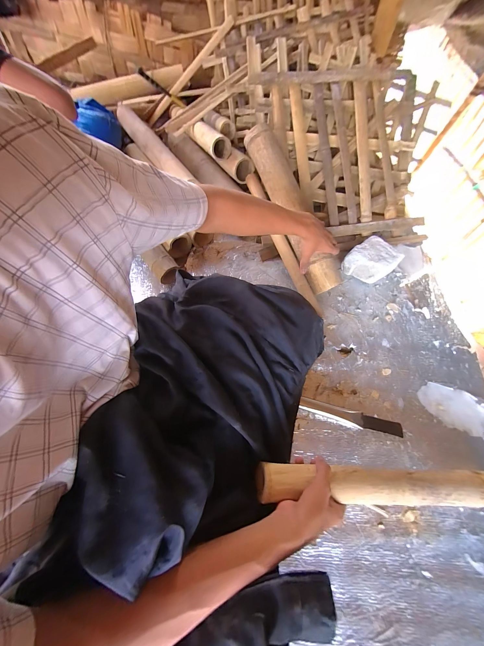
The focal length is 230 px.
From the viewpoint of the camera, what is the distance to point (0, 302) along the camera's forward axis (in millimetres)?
181

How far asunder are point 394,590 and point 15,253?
0.74 m

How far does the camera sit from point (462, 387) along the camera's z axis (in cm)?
59.6

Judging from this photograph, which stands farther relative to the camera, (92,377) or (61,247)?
(92,377)

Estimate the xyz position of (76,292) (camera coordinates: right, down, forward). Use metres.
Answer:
(-0.173, -0.032, 0.243)

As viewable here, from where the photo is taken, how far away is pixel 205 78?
3.066 ft

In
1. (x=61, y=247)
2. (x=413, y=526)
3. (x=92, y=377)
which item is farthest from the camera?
(x=413, y=526)

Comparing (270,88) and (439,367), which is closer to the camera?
(439,367)

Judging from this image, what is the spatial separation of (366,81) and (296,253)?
0.61 m

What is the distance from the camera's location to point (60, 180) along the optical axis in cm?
17.9

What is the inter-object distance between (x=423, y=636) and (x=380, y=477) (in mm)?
249

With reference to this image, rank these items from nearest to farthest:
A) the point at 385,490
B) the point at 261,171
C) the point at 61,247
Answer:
the point at 61,247
the point at 385,490
the point at 261,171

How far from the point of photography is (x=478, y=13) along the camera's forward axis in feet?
4.35

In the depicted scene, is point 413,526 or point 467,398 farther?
point 467,398

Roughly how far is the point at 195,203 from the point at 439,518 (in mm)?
751

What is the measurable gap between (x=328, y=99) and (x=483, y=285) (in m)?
1.32

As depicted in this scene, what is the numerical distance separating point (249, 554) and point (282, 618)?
64 mm

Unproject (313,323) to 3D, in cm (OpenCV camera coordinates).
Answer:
(16.1, 0.0, 52.6)

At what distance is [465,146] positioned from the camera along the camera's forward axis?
150.9 cm

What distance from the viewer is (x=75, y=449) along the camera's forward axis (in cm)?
28.4

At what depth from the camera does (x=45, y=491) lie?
27.5cm

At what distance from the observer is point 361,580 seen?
42.4 centimetres

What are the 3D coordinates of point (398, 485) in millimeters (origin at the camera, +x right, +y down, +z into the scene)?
(279, 288, 413)
